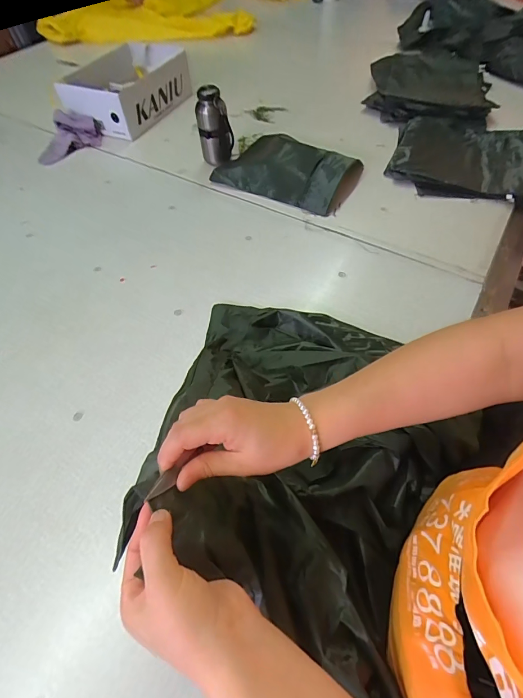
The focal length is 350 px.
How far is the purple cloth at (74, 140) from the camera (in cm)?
101.4
